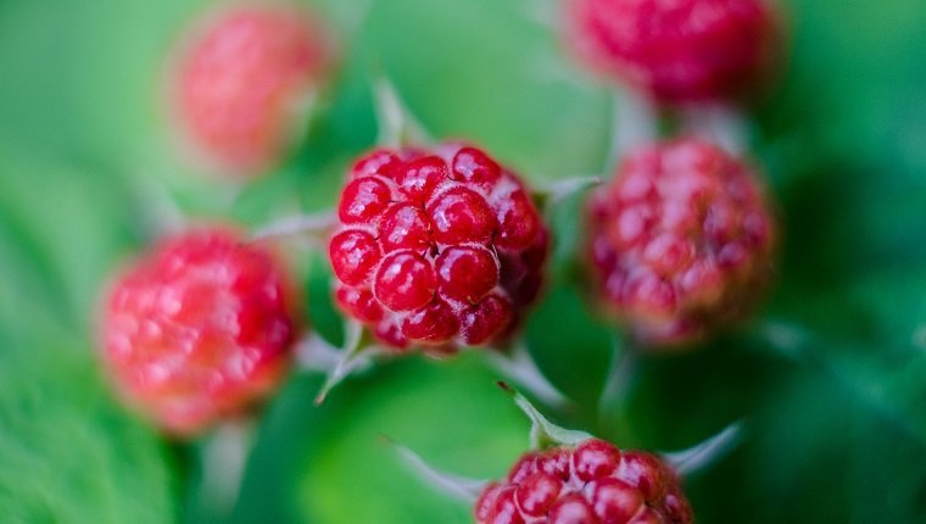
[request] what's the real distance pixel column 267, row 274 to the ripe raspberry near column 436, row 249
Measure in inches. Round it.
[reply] 1
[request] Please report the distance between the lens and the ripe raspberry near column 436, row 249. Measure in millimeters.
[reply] 87
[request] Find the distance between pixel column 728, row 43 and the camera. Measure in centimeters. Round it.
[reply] 11
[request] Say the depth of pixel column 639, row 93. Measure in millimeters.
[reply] 117
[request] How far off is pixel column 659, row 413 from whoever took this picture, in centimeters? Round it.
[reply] 11
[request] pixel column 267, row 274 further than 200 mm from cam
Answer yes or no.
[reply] No.
